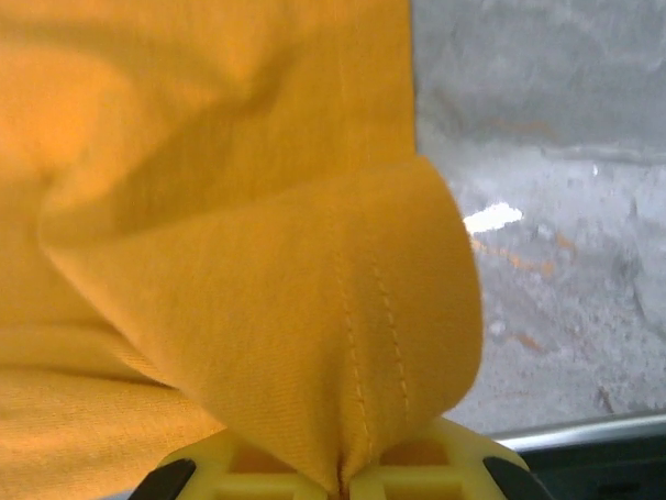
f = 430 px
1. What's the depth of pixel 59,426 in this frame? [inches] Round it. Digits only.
6
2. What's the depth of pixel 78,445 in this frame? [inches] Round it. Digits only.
6
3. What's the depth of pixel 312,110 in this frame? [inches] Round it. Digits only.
5
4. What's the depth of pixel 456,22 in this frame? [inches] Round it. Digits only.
5
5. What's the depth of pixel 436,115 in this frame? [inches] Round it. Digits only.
5
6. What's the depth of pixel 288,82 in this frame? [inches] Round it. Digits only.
5
